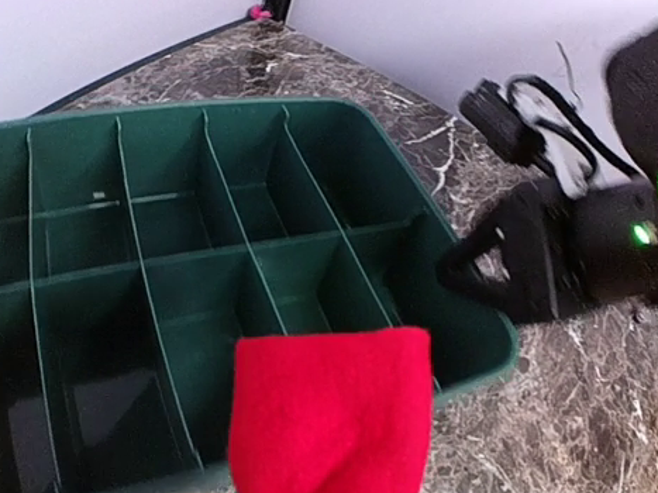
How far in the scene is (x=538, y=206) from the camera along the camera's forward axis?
0.19 metres

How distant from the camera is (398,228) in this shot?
319 mm

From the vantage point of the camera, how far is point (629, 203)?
178mm

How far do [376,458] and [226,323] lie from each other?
243 mm

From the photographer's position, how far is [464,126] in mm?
565

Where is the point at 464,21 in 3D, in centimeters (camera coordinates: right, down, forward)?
(17.7, -29.9, 57.9)

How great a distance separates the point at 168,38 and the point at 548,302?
512mm

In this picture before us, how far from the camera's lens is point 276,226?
370 mm

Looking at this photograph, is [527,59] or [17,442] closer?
[17,442]

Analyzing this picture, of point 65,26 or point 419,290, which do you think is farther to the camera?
point 65,26

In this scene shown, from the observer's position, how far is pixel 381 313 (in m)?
0.28

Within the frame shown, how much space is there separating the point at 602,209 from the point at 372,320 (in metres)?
0.15

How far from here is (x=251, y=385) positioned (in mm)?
81

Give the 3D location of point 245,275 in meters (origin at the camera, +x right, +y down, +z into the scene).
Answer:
(-0.049, 0.017, 0.282)

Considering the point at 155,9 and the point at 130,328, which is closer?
the point at 130,328

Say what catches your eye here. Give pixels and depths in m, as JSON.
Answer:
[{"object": "roll", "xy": [331, 450], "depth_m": 0.074}]

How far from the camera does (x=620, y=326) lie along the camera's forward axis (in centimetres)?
41.8

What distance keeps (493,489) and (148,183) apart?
0.32 meters
